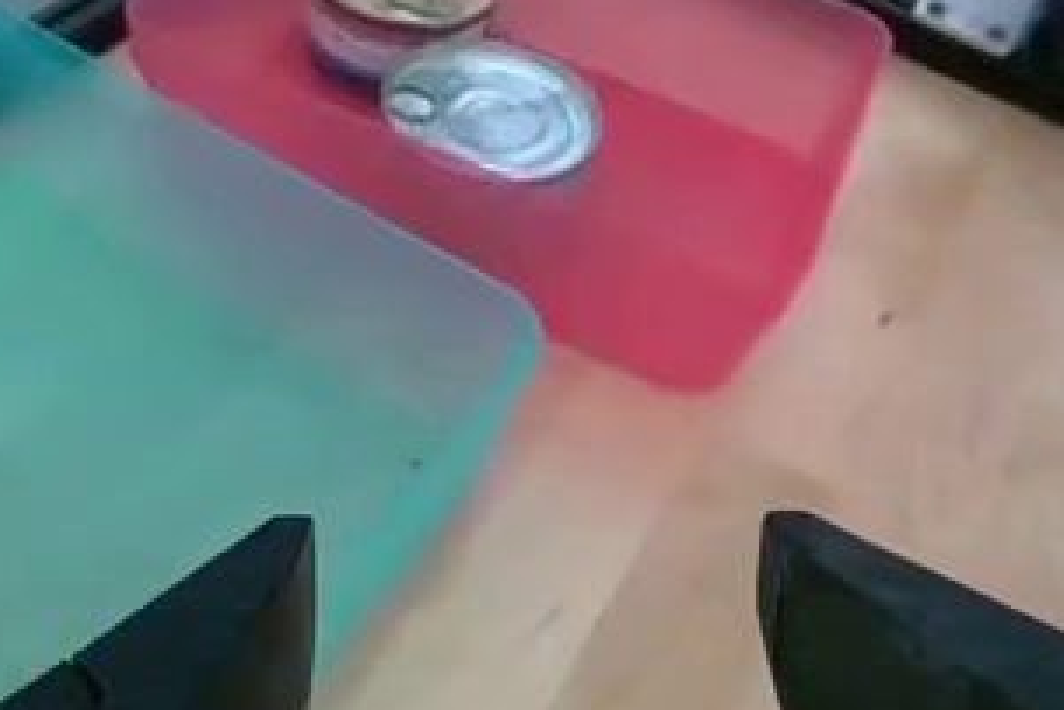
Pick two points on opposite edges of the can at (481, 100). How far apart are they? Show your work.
Real size ≈ 8.3 cm
Edges: (406, 63), (590, 155)
Apparent size = √((590 - 406)² + (155 - 63)²) = 206 px
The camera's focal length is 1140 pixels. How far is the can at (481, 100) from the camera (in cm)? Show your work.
Distance = focal length × real size / apparent size = 1140 × 8.3 / 206 = 45.9 cm
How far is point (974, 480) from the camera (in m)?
0.394
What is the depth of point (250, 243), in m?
0.384
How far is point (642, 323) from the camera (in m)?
0.385
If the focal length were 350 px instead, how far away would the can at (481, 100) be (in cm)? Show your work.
Distance = focal length × real size / apparent size = 350 × 8.3 / 206 = 14.1 cm
